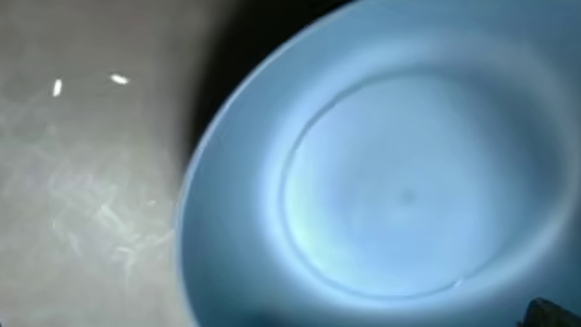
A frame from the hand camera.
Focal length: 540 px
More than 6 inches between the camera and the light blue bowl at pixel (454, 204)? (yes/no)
Yes
